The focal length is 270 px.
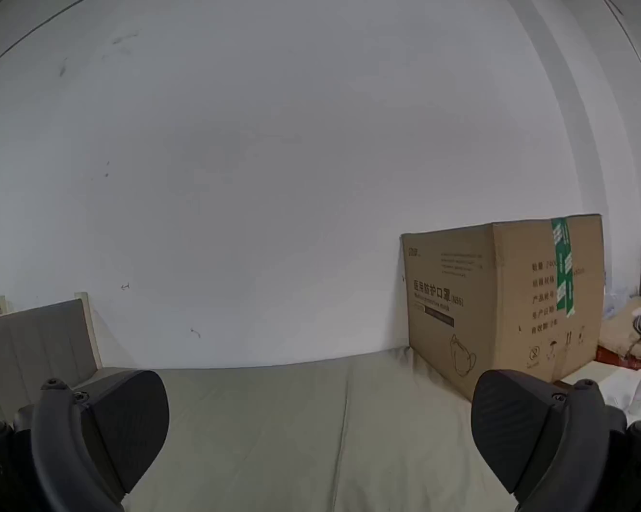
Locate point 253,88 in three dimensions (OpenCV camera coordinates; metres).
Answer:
(-0.312, -0.776, 1.087)

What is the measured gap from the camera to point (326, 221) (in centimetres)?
112.9

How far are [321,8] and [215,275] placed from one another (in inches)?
59.61

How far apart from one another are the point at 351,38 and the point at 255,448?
172.0cm

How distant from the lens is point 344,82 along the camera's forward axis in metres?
1.118

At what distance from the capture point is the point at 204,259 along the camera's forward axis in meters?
1.084

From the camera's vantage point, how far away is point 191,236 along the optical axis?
1.077 m

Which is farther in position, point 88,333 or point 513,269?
point 88,333

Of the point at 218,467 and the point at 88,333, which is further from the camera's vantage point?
the point at 88,333

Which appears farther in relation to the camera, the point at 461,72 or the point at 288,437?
the point at 461,72

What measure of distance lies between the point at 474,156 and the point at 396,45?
71.8cm

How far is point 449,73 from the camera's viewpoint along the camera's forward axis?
1.147m

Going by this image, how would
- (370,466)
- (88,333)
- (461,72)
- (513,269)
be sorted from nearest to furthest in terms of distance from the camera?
(370,466) → (513,269) → (88,333) → (461,72)

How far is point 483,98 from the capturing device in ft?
3.821

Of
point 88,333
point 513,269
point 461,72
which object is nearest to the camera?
point 513,269

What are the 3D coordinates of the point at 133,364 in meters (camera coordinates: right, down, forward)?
(-0.893, 0.527, 1.048)

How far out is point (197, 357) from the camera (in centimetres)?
108.0

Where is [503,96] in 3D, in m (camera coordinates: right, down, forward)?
(1.075, -0.919, 1.174)

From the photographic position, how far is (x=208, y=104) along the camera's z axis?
107.0 centimetres

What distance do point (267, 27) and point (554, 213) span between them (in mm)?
1920

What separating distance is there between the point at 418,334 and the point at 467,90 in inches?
50.30

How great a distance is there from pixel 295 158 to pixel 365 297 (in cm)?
66.5

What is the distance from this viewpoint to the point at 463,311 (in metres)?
0.703
